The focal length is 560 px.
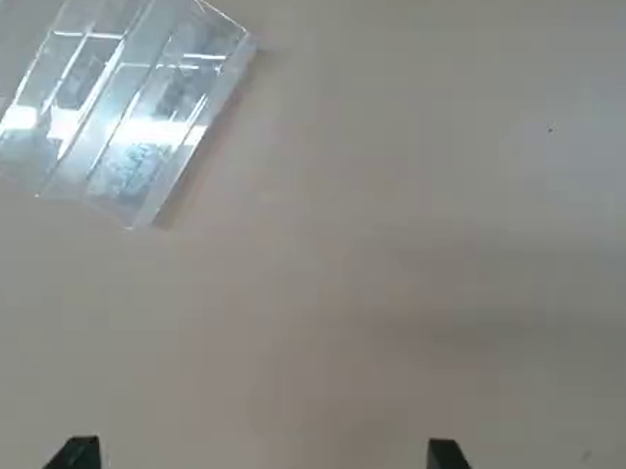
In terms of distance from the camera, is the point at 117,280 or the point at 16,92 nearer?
the point at 16,92

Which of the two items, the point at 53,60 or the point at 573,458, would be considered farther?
the point at 573,458

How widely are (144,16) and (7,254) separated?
0.316 meters

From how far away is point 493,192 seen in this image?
25.04 inches

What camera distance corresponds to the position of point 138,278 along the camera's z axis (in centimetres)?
64.6

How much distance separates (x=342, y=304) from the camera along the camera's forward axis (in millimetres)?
648

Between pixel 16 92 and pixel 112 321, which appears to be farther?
pixel 112 321

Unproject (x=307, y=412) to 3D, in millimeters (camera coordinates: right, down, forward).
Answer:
(-6, 215, 661)

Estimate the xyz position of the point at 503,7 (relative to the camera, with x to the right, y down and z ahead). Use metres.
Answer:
(0.204, -0.243, 0.617)

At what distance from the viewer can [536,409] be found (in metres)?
0.660

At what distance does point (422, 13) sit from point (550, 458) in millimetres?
540

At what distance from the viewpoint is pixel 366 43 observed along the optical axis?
0.621m

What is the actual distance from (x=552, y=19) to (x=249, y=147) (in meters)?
0.356

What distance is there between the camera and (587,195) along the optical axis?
63.6 centimetres

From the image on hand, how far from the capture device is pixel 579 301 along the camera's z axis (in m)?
0.648

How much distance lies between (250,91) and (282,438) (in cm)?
41.0

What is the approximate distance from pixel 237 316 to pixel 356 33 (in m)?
0.344

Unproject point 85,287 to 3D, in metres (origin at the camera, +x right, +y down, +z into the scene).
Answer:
(-0.269, 0.063, 0.647)

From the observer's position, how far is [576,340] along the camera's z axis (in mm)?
652

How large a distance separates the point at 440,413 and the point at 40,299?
0.496m

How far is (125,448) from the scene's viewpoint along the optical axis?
666mm
